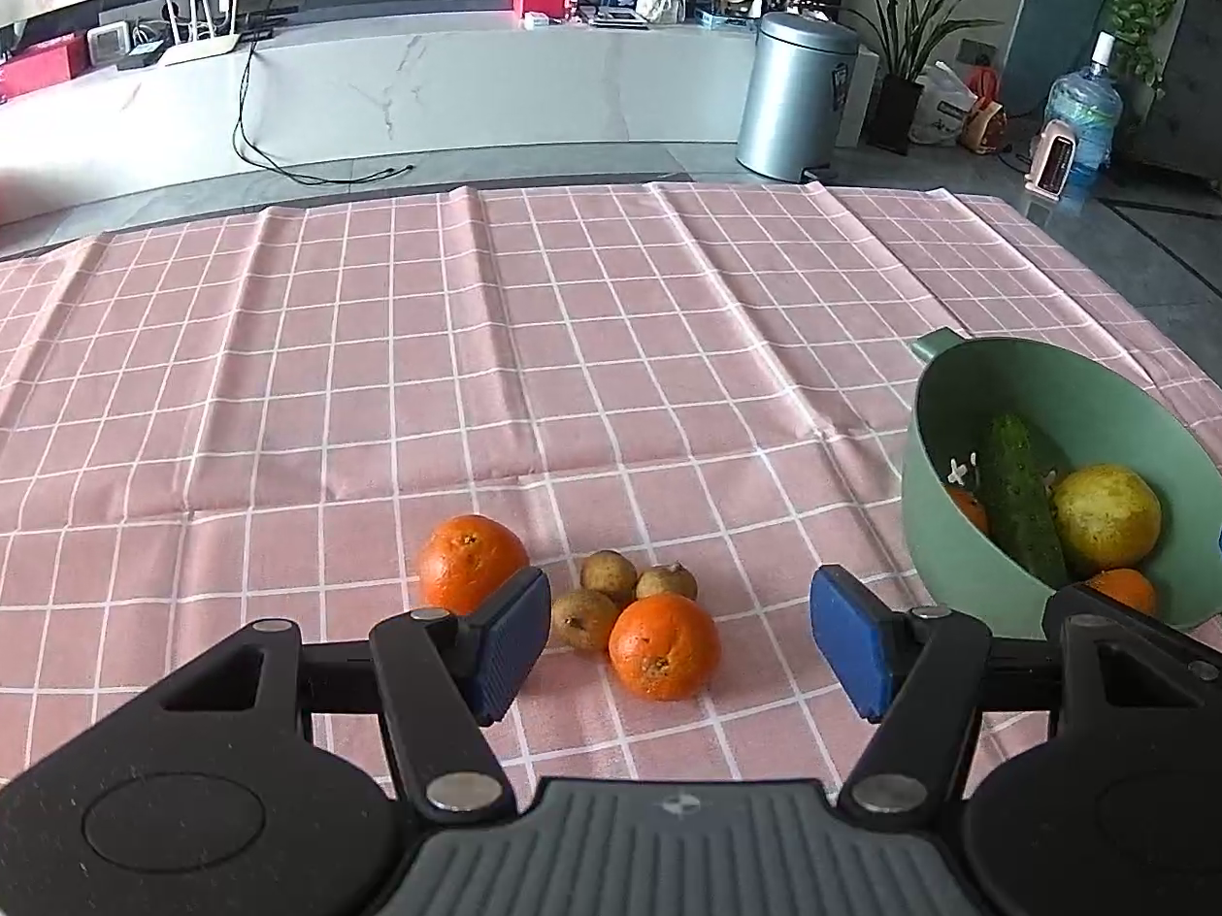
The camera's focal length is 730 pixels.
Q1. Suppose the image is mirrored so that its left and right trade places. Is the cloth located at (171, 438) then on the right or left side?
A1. right

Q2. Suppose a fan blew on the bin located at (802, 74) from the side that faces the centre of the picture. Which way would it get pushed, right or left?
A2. right

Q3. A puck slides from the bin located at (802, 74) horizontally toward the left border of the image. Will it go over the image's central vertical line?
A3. yes

